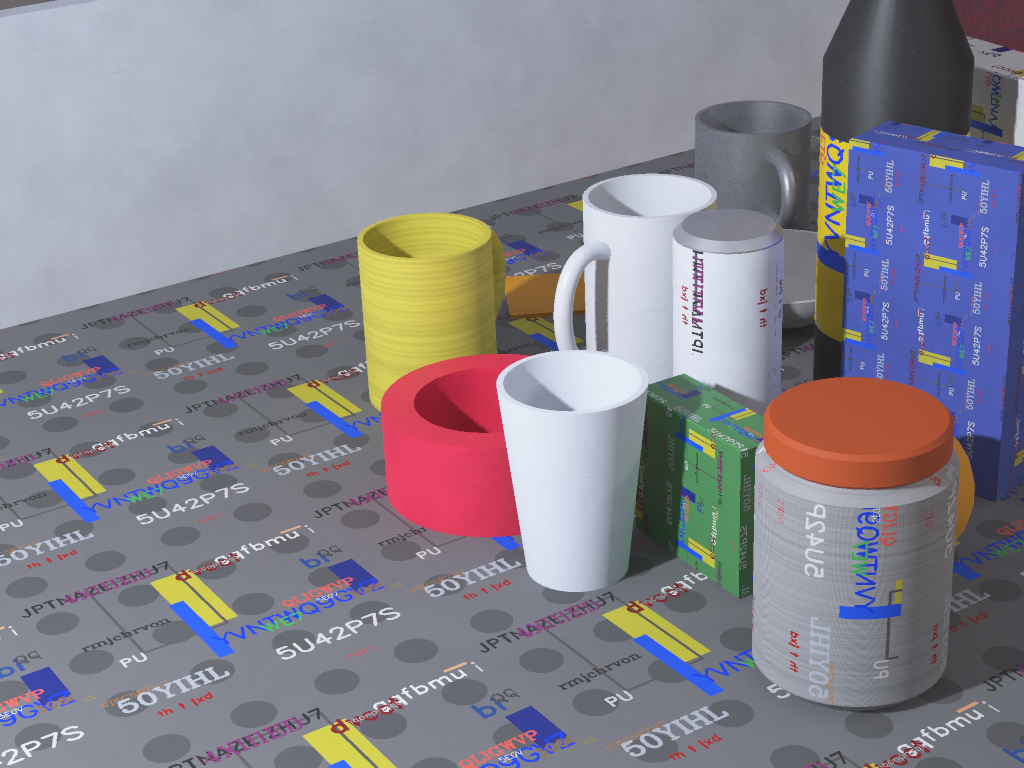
the mug at (757,158) rearward offset from the box at (941,283): 32.2 centimeters
range to the cup at (574,462): 82.0 centimeters
distance between the jar at (854,542) and the mug at (757,158): 53.3 centimeters
